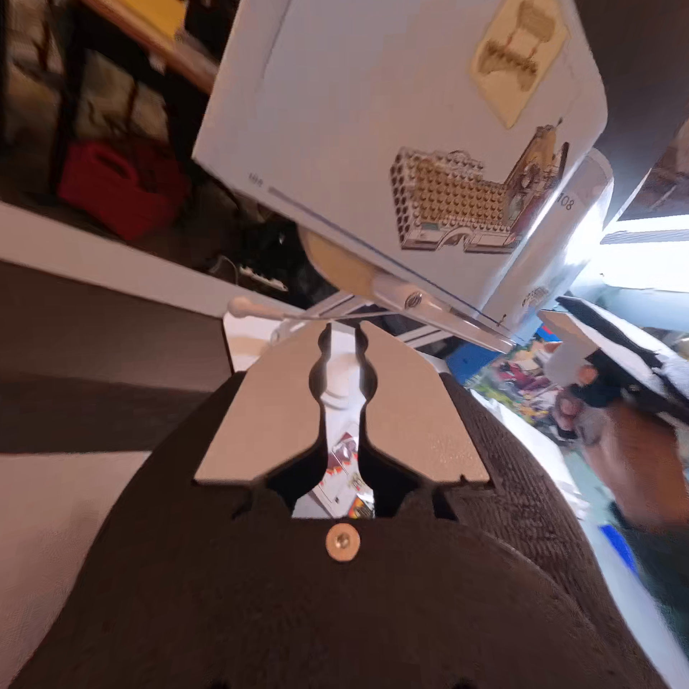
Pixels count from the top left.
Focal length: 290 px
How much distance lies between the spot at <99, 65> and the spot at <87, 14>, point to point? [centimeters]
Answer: It comes to 213.5 centimeters.
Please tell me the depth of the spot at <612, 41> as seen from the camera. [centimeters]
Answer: The spot at <612, 41> sits about 14.7 centimeters away.
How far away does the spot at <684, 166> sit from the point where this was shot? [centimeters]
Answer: Somewhere near 361.0 centimeters.
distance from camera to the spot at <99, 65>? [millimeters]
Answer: Somewhere near 2253 millimeters.
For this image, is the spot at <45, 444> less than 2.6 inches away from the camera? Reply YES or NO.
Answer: NO
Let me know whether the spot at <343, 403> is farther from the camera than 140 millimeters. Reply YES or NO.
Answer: YES
